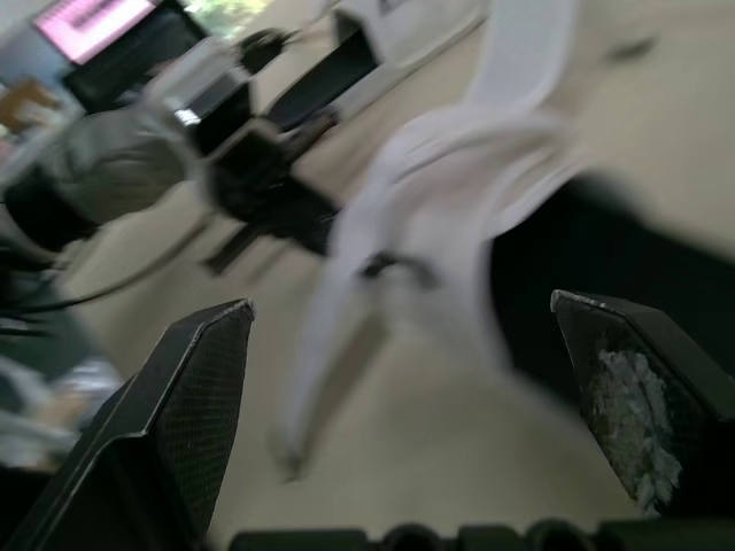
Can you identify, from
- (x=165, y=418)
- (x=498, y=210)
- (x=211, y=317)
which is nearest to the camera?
(x=165, y=418)

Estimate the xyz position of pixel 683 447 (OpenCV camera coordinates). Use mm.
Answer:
(44, 23, 62)

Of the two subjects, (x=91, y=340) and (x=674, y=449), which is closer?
(x=674, y=449)

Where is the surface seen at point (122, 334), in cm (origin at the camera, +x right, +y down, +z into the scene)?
(-19.3, 4.2, 34.7)

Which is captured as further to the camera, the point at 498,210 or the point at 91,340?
the point at 91,340

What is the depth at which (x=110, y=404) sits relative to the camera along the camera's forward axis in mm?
63

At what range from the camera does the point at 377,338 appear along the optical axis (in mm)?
231

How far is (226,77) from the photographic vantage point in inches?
8.27

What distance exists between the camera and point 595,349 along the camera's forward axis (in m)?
0.085

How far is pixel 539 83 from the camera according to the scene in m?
0.193

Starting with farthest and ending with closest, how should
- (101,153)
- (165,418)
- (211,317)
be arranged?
(101,153), (211,317), (165,418)

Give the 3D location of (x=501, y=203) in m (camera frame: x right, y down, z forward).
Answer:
(0.041, -0.024, 0.142)

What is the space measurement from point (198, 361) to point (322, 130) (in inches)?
8.55

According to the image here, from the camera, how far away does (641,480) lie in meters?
0.072

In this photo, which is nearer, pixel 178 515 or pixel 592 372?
pixel 178 515

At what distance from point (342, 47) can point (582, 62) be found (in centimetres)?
22.5

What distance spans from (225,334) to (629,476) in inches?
2.97

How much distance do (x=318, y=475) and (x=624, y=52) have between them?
12.31 inches

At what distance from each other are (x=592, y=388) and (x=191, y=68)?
20.9 cm

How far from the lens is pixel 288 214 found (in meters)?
0.255

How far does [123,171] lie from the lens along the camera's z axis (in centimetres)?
30.1

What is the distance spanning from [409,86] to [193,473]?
37.2 cm

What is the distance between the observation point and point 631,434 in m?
0.074
